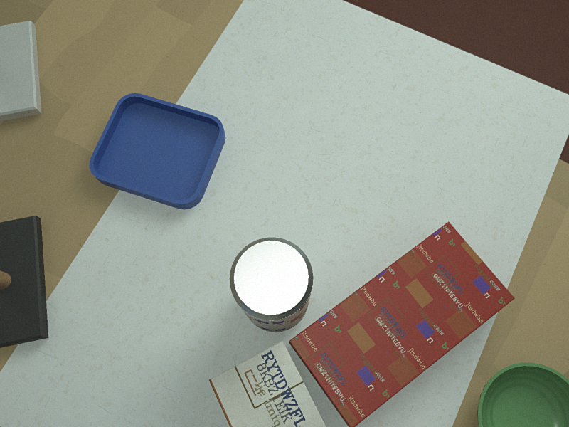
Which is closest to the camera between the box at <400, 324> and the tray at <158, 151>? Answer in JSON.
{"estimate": "box"}

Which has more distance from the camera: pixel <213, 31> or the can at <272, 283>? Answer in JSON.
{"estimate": "pixel <213, 31>"}

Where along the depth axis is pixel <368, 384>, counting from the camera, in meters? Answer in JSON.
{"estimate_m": 0.46}

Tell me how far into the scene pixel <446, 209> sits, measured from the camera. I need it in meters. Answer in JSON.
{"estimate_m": 0.54}

